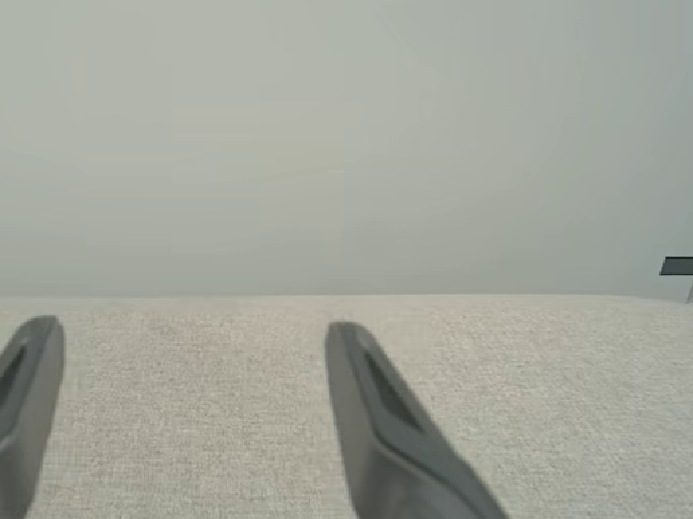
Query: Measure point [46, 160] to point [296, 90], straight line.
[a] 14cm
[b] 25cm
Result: [b] 25cm
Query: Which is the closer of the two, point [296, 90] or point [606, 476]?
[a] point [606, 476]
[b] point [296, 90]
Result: [a] point [606, 476]
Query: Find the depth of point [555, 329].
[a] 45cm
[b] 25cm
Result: [a] 45cm
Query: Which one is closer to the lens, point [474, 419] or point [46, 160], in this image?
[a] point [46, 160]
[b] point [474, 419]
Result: [b] point [474, 419]
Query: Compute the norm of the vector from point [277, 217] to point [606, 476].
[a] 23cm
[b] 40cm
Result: [b] 40cm
